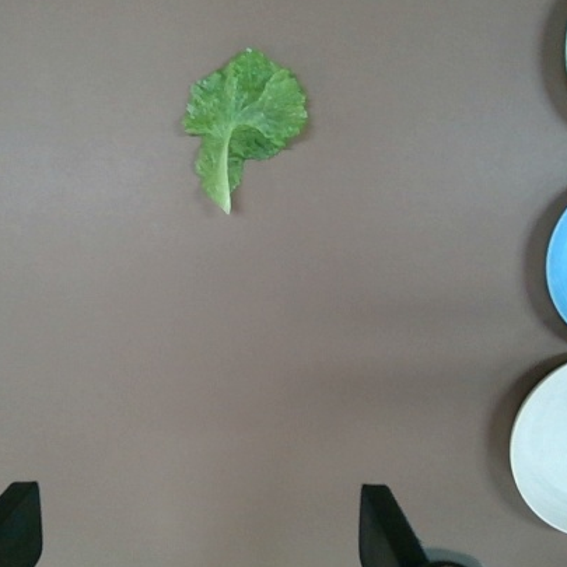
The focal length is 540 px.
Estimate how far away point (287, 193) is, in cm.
60.3
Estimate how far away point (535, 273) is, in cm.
61.0
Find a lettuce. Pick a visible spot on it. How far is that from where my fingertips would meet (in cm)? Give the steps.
Where the fingertips would meet: pixel (200, 515), depth ≈ 16.4 cm
Lettuce: pixel (247, 111), depth ≈ 57.4 cm
Ahead = object depth - fingertip depth = 57.4 - 16.4 = 41.0 cm
Right of the fingertips ≈ 2.4 cm
Down from the fingertips ≈ -27.3 cm
Total distance = sqrt(ahead^2 + right^2 + down^2) = sqrt(41.0^2 + 2.4^2 + (-27.3)^2) = 49.3 cm
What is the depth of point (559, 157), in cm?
59.1
